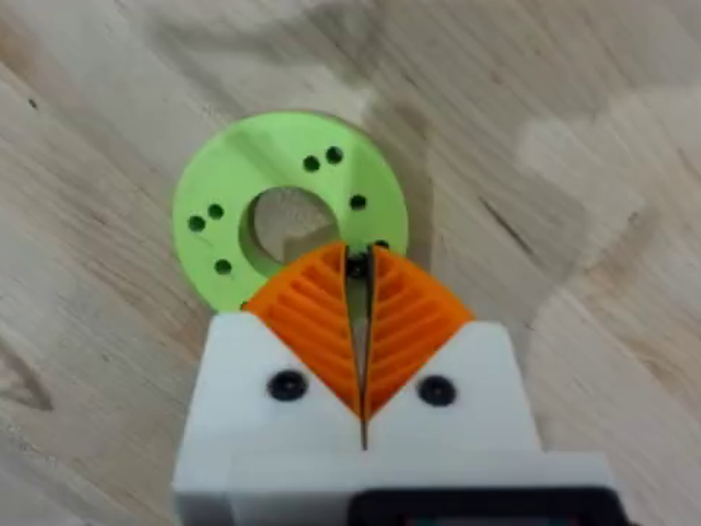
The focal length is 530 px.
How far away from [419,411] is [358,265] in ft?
0.27

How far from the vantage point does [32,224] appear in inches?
8.78

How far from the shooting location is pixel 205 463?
11.7 cm

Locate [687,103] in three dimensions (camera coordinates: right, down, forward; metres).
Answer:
(0.129, -0.062, 0.204)

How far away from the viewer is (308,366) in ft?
0.53

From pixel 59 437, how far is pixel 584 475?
0.786 feet

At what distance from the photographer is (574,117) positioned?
0.21m

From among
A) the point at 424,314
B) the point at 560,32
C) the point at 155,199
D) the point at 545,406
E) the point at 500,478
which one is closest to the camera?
the point at 500,478

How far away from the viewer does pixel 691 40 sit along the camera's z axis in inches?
7.76

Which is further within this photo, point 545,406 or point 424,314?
point 545,406

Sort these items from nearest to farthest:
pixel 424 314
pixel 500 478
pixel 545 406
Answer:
pixel 500 478 → pixel 424 314 → pixel 545 406

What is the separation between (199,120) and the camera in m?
0.21

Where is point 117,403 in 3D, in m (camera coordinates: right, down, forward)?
(-0.107, 0.065, 0.247)

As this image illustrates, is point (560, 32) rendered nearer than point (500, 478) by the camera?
No

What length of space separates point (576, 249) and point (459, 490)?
0.15 meters

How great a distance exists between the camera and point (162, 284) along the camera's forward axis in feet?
0.75

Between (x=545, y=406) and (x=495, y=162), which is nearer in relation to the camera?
(x=495, y=162)

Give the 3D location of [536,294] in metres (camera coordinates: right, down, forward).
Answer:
(0.079, 0.013, 0.227)

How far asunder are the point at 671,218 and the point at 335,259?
0.14 m

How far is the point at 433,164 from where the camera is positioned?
21.2cm

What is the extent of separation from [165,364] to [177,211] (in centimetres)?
7.7

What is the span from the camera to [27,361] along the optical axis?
0.24 metres

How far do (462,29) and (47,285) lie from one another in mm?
200
